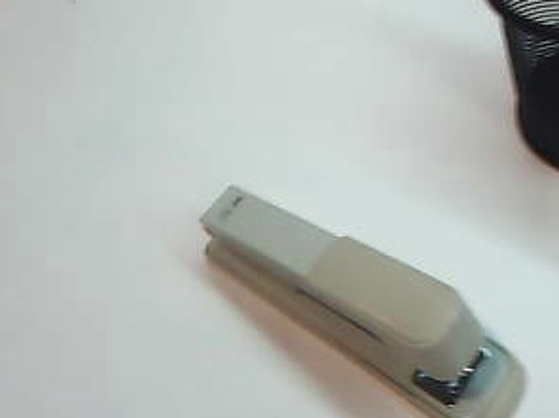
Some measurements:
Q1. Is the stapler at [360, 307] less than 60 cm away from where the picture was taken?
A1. yes

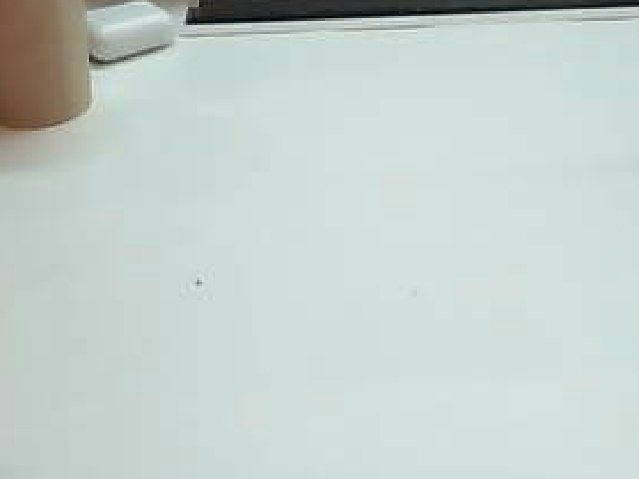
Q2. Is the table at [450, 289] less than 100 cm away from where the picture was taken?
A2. yes

